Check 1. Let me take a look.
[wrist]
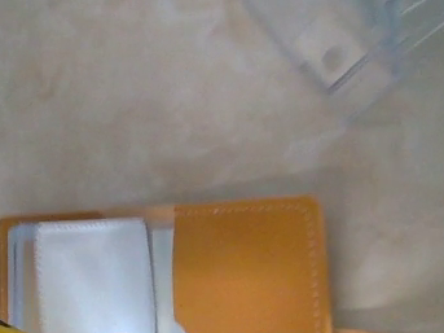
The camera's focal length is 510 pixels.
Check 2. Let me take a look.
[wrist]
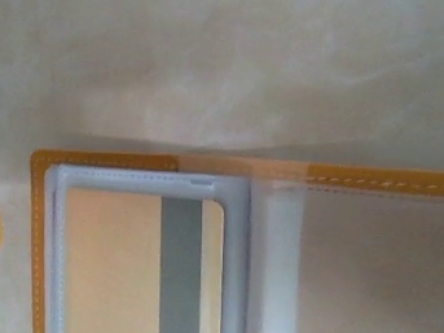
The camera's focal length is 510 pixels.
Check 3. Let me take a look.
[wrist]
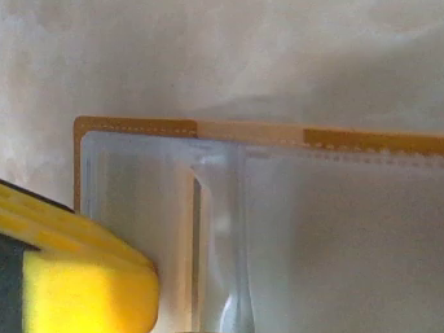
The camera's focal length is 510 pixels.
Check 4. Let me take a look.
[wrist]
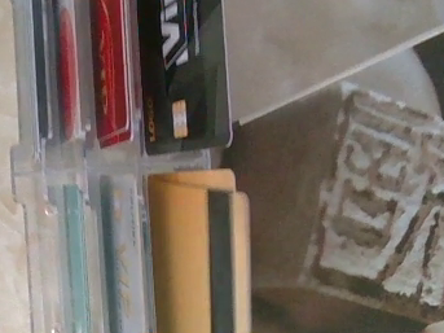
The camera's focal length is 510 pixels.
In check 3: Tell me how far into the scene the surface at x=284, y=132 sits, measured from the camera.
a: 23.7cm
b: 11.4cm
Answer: b
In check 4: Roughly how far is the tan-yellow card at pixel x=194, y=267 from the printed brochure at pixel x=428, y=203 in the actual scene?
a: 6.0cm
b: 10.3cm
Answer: b
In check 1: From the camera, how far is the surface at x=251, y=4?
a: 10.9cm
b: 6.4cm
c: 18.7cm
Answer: c
